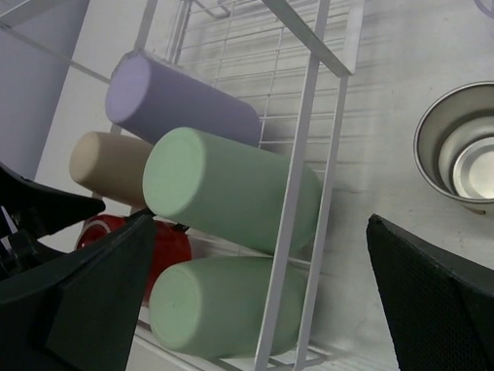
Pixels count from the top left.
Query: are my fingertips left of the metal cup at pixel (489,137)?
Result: yes
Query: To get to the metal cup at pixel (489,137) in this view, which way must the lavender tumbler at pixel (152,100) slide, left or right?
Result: right
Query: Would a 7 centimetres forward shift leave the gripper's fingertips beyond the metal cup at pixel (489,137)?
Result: no
